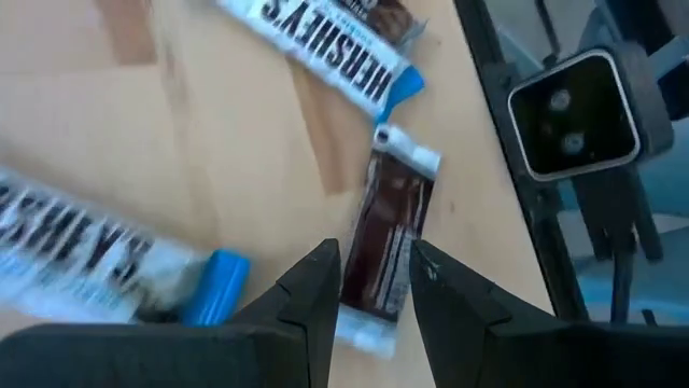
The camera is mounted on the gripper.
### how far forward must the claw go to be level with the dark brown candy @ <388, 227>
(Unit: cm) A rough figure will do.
2cm

